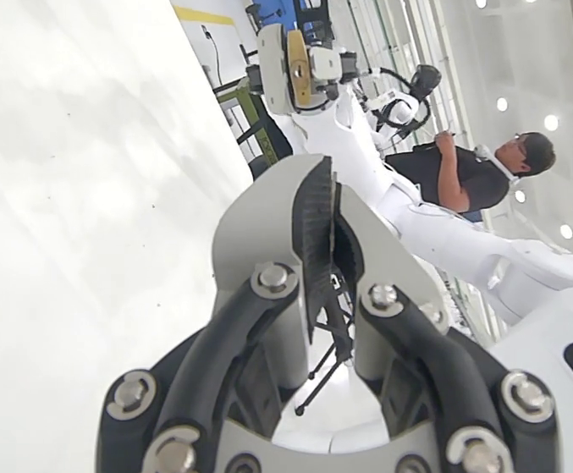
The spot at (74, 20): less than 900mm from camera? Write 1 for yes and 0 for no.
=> 1
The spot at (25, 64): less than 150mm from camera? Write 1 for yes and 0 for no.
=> 0
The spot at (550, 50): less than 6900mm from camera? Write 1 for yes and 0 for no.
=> 1
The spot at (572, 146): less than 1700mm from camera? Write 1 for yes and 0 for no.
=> 0
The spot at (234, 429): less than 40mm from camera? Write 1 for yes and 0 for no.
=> 0
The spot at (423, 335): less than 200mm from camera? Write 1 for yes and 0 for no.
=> 1
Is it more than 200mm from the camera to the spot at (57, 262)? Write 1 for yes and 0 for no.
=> 1
